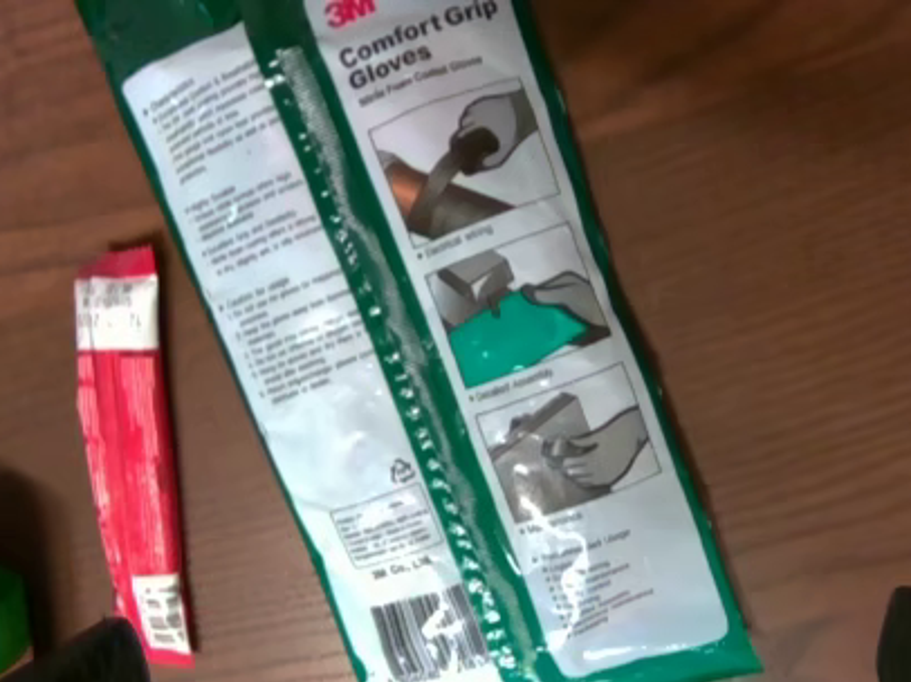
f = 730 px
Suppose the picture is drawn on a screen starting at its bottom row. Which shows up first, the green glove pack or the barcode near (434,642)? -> the barcode
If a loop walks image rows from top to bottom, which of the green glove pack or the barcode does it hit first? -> the green glove pack
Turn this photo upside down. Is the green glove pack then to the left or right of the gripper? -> right
